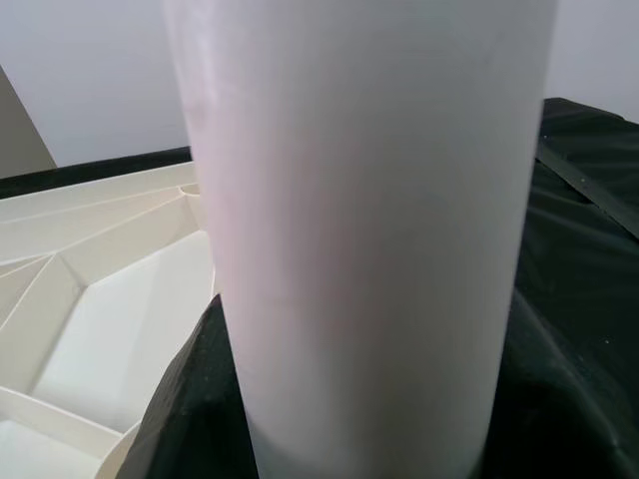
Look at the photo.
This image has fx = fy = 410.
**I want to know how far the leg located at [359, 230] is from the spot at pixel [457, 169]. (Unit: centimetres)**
1.4 centimetres

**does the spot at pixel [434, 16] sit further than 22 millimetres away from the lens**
Yes

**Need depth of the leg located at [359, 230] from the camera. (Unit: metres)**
0.051 metres

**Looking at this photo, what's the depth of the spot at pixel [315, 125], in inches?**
1.8 inches

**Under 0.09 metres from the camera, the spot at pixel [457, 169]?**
Yes

